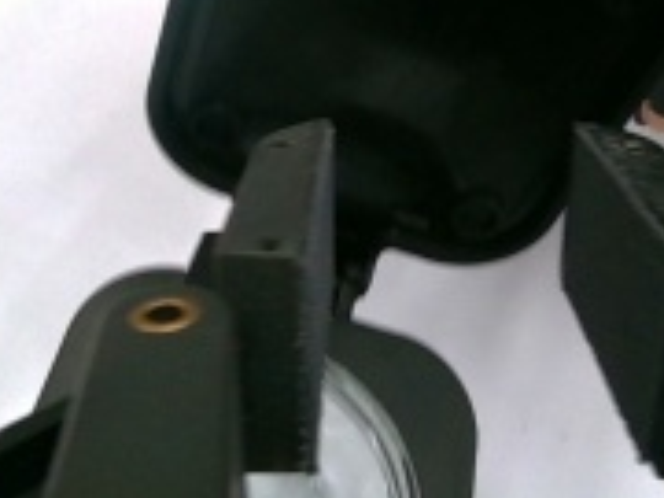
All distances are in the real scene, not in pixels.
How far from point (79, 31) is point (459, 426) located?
0.628 feet

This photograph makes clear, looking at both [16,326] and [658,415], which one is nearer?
[658,415]

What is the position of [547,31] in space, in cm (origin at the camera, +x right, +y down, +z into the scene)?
(3.2, -3.2, 11.3)

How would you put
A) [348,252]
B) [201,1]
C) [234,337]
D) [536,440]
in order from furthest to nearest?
[536,440] → [348,252] → [201,1] → [234,337]

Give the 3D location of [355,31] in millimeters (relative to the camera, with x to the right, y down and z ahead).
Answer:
(4, -33, 118)

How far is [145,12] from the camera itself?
10.85 inches

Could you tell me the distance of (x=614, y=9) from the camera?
0.360 feet

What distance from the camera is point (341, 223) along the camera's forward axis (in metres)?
0.145

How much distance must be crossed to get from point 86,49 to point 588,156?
206 millimetres

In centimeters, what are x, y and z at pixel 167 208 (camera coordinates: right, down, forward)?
(-4.9, -1.2, 24.3)

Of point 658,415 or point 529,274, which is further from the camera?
point 529,274

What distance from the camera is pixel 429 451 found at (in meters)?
0.141

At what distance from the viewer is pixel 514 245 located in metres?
0.144

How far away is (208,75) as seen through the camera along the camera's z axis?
127 millimetres

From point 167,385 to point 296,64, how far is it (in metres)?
0.070

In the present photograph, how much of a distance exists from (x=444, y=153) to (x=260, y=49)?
0.113 feet

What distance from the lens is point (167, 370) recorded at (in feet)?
0.224

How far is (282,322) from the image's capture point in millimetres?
77

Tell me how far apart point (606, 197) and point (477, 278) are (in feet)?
0.564

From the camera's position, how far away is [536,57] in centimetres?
11.7

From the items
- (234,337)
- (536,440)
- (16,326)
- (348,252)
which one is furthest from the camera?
(536,440)

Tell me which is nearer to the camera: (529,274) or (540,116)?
(540,116)
